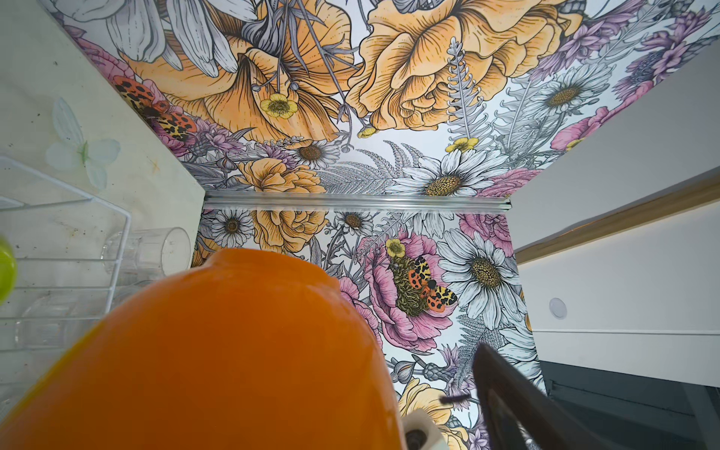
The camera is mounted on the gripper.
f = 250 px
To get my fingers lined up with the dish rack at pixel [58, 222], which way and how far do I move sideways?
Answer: The left/right displacement of the dish rack at pixel [58, 222] relative to the tool tip is 362 millimeters left.
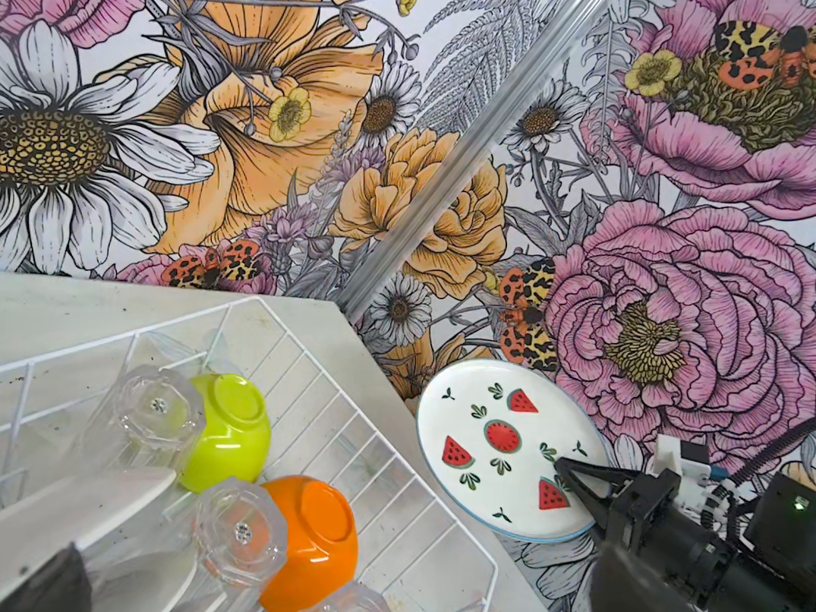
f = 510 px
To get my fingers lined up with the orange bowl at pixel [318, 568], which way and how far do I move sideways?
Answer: The left/right displacement of the orange bowl at pixel [318, 568] relative to the tool tip is 15 millimeters left.
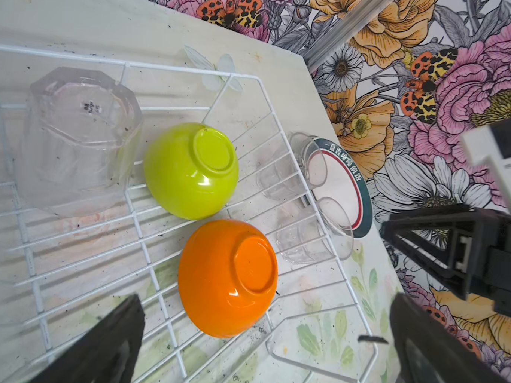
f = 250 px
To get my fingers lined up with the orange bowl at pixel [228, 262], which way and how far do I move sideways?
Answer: The left/right displacement of the orange bowl at pixel [228, 262] relative to the tool tip is 36 millimeters left.
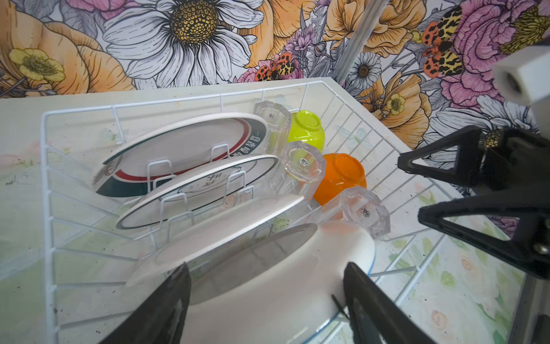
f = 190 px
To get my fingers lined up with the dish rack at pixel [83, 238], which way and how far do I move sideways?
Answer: The left/right displacement of the dish rack at pixel [83, 238] relative to the tool tip is 231 millimeters left.
